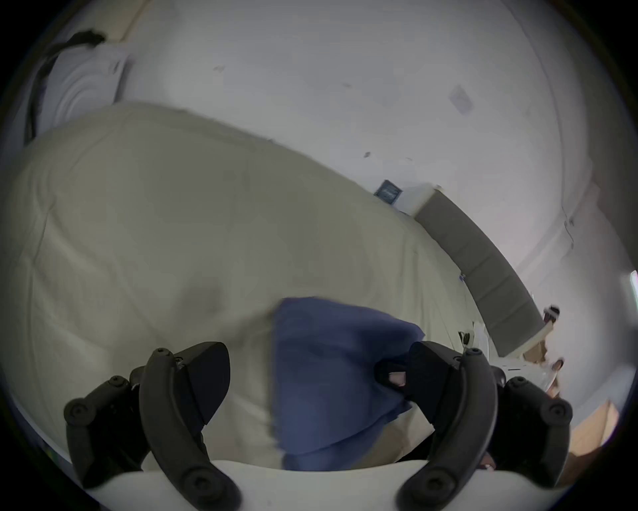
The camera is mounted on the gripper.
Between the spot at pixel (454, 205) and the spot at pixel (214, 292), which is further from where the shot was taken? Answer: the spot at pixel (454, 205)
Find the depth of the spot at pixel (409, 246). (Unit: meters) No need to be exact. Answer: about 0.69 meters
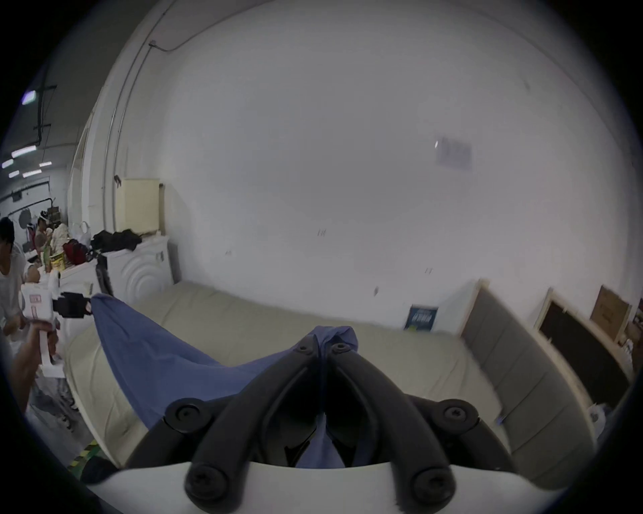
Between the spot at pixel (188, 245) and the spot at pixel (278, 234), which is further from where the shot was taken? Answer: the spot at pixel (188, 245)
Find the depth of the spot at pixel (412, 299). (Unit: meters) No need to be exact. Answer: about 1.00 meters
